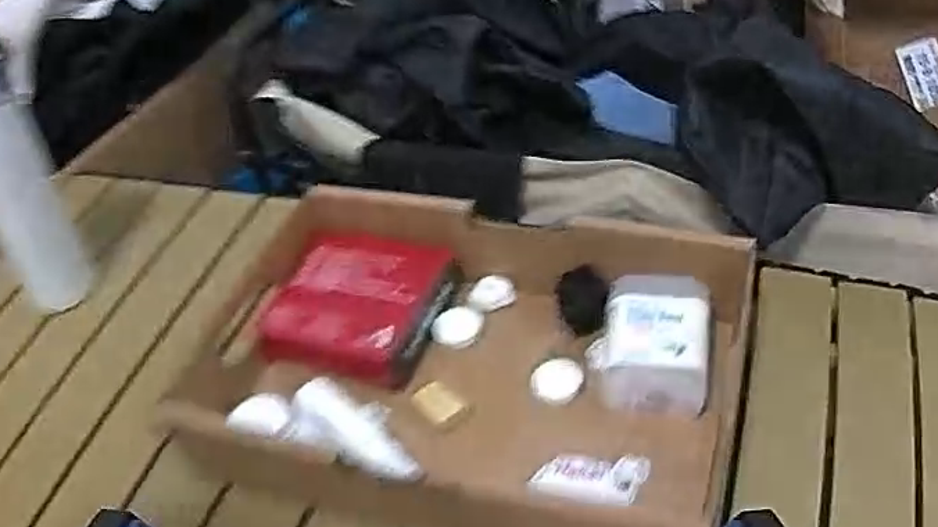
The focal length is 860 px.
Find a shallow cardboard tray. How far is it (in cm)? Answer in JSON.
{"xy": [453, 488], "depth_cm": 41.0}
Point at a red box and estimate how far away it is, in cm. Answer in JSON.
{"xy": [360, 287], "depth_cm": 56.0}
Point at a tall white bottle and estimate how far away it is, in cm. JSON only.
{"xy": [13, 194], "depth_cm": 56.9}
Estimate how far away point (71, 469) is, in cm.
52.7
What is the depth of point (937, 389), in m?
0.481
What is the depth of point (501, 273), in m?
0.584
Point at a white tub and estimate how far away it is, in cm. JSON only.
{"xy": [654, 340], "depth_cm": 48.6}
